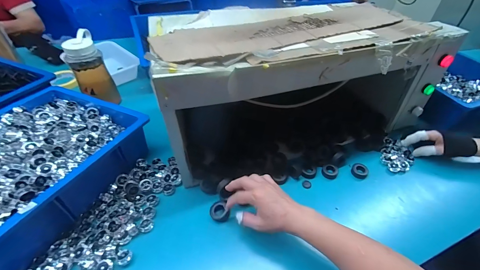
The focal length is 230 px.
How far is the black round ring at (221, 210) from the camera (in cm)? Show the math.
Edges: (220, 200), (220, 222)
True span ≈ 4.4 cm
Span in the image = 222 - 200 = 22 px
Depth = focal length · true span / span in the image = 230 · 4.4 / 22 = 46.0 cm
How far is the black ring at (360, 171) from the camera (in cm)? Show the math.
Edges: (350, 171), (368, 171)
True span ≈ 4.3 cm
Span in the image = 368 - 350 = 18 px
Depth = focal length · true span / span in the image = 230 · 4.3 / 18 = 54.9 cm
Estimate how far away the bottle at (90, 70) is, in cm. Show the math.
Edges: (78, 29), (119, 104)
True span ≈ 24.2 cm
Span in the image = √((119 - 78)² + (104 - 29)²) = 85 px
Depth = focal length · true span / span in the image = 230 · 24.2 / 85 = 65.5 cm
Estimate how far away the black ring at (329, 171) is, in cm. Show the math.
Edges: (321, 172), (338, 172)
True span ≈ 4.0 cm
Span in the image = 338 - 321 = 17 px
Depth = focal length · true span / span in the image = 230 · 4.0 / 17 = 54.1 cm
